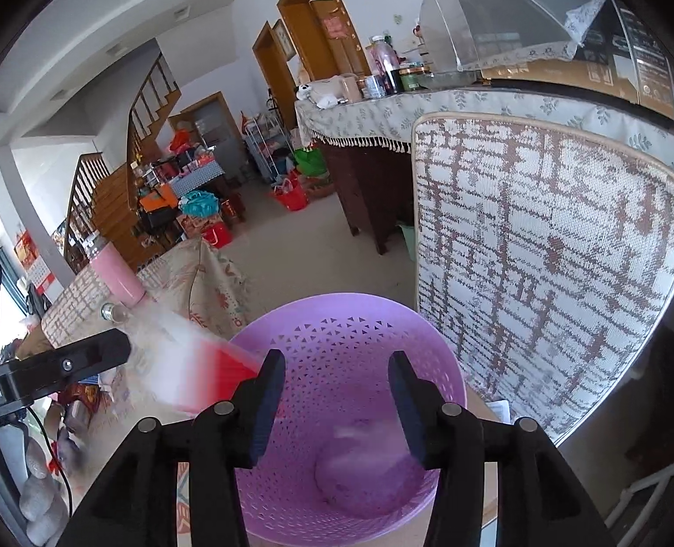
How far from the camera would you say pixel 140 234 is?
2.777 meters

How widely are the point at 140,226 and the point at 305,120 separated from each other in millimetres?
2742

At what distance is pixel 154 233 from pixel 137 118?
3.019 metres

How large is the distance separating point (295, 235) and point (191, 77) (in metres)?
3.979

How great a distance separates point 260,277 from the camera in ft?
6.194

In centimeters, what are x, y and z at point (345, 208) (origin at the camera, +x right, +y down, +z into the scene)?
(5.5, -42.3, 170.9)

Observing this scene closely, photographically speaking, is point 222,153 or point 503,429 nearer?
point 503,429

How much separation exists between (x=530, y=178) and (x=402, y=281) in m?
1.166

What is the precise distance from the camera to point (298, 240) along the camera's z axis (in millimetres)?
2110

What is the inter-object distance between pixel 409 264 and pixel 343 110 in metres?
0.874

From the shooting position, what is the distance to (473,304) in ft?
1.270

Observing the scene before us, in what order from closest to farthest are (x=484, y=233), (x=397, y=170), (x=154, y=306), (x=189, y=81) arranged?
(x=484, y=233)
(x=154, y=306)
(x=397, y=170)
(x=189, y=81)

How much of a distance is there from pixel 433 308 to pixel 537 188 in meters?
0.322

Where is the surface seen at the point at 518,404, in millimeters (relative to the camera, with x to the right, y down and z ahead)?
(305, 215, 335)

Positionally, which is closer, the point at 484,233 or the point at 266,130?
the point at 484,233

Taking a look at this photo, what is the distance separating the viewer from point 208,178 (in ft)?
8.475

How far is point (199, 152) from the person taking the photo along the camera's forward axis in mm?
2627

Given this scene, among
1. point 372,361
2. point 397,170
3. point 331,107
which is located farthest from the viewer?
point 397,170

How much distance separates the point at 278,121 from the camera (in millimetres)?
3386

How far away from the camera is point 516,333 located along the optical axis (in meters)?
0.313

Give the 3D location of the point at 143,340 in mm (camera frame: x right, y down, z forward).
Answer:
(-315, 105, 344)

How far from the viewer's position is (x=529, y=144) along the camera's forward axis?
21.3 centimetres

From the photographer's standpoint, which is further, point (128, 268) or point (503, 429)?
point (128, 268)
